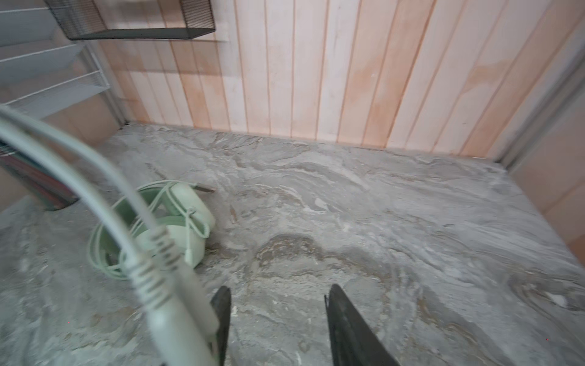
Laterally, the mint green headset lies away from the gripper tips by 159 mm left.
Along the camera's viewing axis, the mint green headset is 319 mm out.
